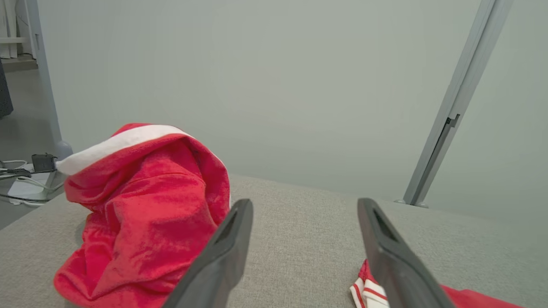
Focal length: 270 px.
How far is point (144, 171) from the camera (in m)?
0.20
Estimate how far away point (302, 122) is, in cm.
67.2
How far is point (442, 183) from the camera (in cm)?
75.9
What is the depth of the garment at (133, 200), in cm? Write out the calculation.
True span ≈ 14.1 cm
Edges: (64, 297), (183, 131)
Span in pixels = √((183 − 64)² + (297 − 131)²) = 204 px
Distance = focal length × true span ÷ span in pixels = 270 × 14.1 ÷ 204 = 18.7 cm
